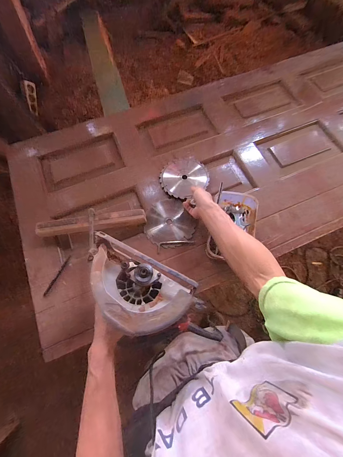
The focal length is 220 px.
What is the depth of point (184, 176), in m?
0.728
